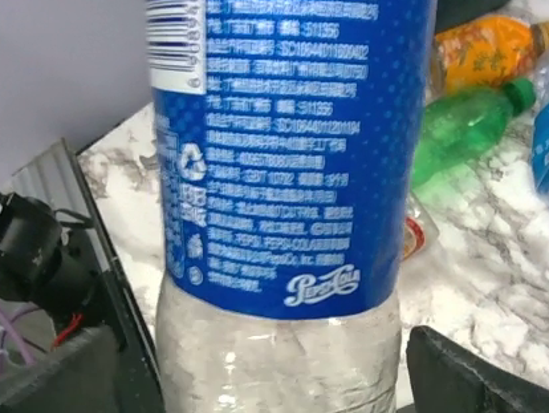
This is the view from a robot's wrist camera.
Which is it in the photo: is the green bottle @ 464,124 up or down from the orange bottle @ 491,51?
down
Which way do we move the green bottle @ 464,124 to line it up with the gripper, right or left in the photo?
left
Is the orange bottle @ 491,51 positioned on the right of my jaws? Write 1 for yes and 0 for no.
1
